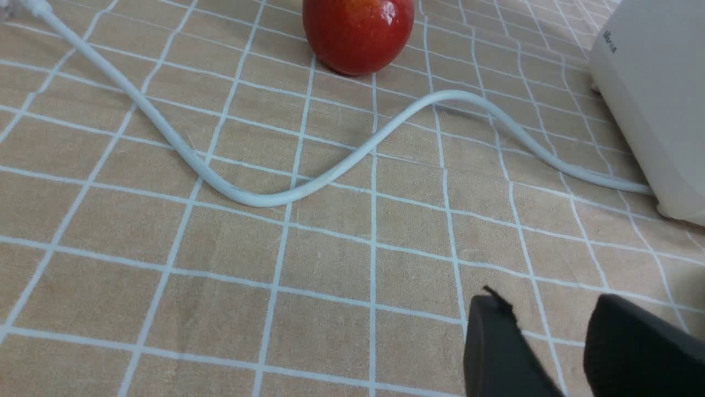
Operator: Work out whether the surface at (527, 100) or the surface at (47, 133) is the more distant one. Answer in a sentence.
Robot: Seen from the camera, of the surface at (527, 100) and the surface at (47, 133) the further one is the surface at (527, 100).
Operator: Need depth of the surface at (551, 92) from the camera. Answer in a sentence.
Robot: The image puts the surface at (551, 92) at a depth of 43.7 cm.
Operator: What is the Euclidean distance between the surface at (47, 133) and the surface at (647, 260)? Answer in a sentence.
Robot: A string stretched from the surface at (47, 133) to the surface at (647, 260) would measure 34.3 cm.
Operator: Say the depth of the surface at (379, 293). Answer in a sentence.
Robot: The camera is separated from the surface at (379, 293) by 22.6 cm.
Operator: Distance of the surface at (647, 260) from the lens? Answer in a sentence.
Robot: The distance from the camera to the surface at (647, 260) is 31.7 cm.
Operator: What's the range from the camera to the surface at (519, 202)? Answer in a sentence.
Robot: The distance from the camera to the surface at (519, 202) comes out to 31.1 cm.
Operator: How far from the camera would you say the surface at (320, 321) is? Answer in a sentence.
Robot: Relative to the camera, the surface at (320, 321) sits at a depth of 20.5 cm.
